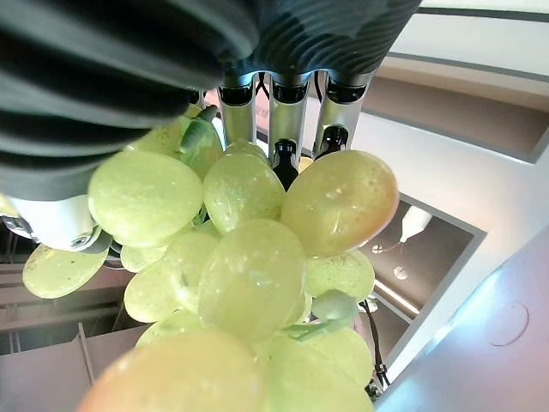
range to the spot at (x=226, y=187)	85 mm.
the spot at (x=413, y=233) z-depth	1058 mm.
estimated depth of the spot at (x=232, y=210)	84 mm.
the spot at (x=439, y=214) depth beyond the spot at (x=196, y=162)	916 mm.
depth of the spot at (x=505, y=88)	1020 mm.
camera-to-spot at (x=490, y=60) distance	1061 mm.
